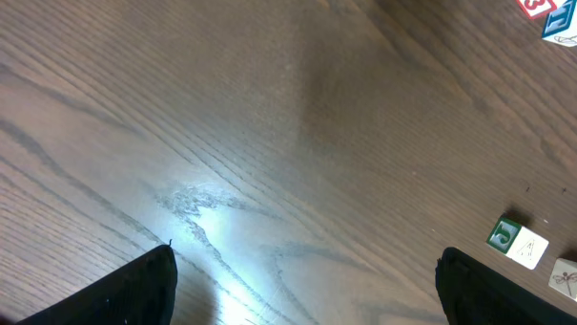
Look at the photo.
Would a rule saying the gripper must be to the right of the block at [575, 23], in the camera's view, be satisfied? No.
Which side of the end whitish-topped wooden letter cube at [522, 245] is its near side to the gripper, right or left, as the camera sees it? Left.
